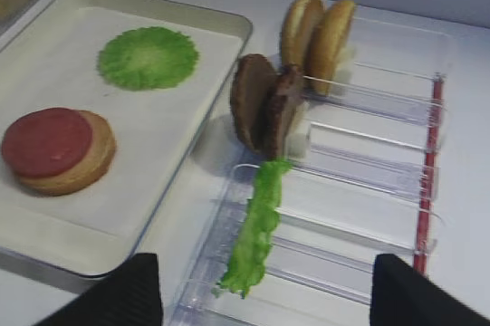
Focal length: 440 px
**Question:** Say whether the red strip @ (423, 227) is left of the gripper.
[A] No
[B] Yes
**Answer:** A

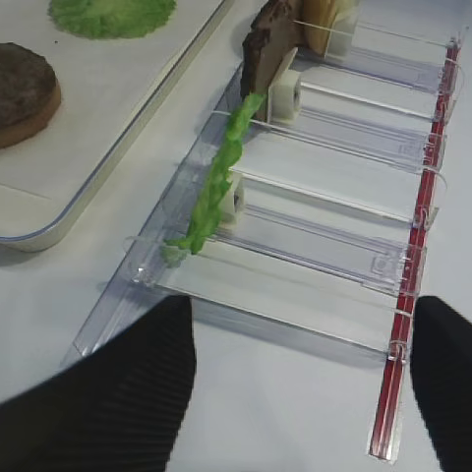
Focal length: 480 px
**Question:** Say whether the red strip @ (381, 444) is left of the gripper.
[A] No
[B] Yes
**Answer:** A

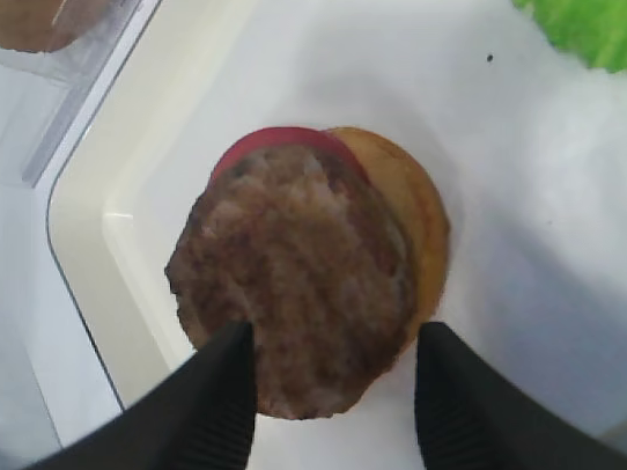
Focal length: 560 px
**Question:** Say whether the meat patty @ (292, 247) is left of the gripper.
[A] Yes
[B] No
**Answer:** A

